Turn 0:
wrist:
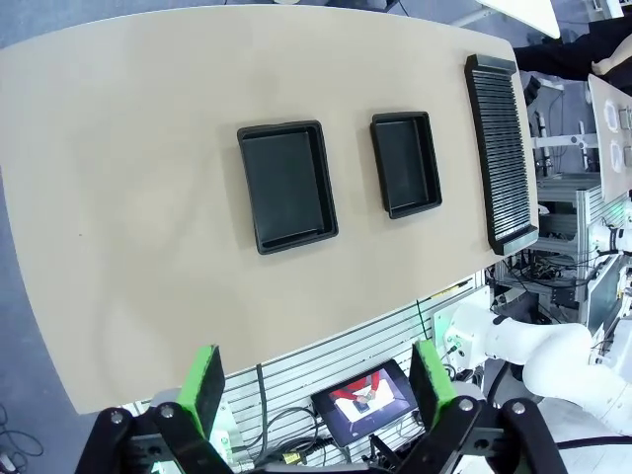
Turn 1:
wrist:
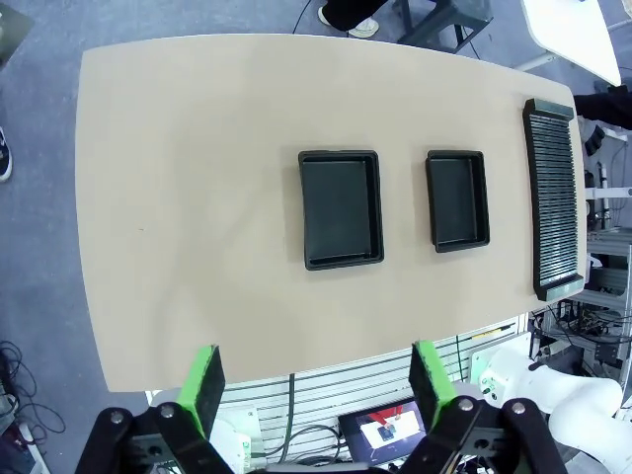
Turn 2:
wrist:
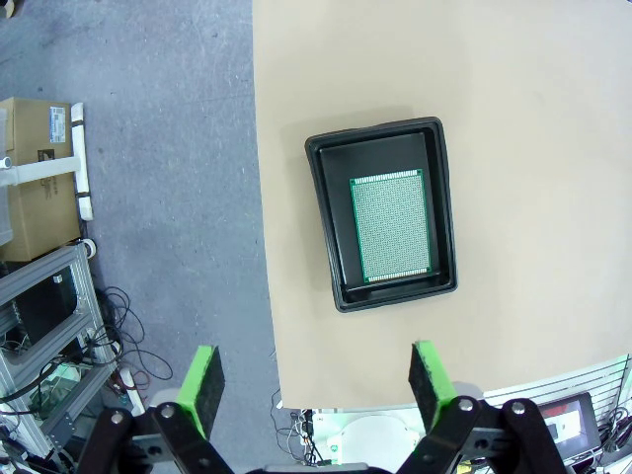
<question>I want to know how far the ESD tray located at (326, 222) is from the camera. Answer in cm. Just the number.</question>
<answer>35.2</answer>
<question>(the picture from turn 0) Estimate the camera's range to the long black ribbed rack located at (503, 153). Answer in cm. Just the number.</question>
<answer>77.5</answer>
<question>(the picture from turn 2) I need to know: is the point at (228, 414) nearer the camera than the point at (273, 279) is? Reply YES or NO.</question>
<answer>NO.</answer>
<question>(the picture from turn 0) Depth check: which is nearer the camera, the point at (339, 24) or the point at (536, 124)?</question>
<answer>point at (339, 24)</answer>
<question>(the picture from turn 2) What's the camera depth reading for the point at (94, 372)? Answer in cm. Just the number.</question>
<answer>126.0</answer>
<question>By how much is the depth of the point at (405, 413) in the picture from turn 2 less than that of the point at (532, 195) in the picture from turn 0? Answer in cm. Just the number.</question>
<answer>26.2</answer>
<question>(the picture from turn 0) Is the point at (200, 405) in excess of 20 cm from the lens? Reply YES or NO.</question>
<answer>NO.</answer>
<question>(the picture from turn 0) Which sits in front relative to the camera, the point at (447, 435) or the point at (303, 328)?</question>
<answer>point at (447, 435)</answer>
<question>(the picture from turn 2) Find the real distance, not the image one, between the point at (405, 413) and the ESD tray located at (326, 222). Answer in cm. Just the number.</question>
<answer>47.1</answer>
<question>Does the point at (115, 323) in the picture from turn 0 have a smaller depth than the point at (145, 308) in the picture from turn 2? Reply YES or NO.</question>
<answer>YES.</answer>
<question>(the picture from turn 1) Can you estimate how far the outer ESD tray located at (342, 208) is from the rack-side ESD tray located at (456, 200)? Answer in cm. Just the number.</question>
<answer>24.6</answer>
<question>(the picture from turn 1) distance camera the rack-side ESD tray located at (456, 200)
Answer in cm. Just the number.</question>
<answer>66.9</answer>
